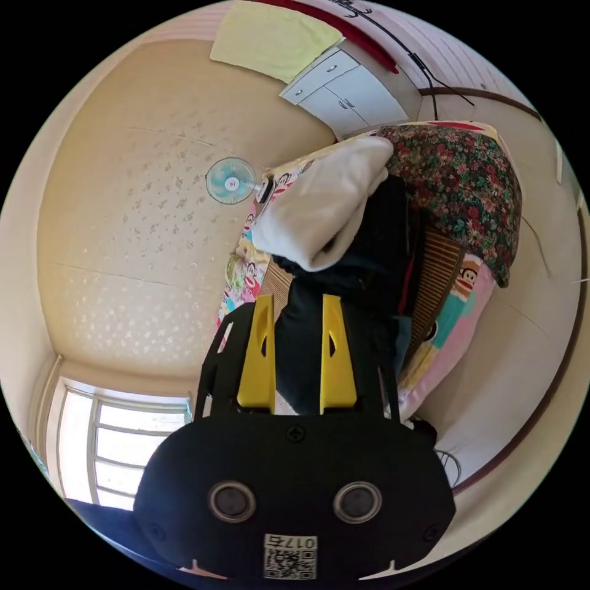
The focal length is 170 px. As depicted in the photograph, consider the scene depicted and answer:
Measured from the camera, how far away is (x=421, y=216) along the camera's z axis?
0.350 metres

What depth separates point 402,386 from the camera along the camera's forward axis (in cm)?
40.2

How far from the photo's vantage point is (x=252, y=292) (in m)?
1.302
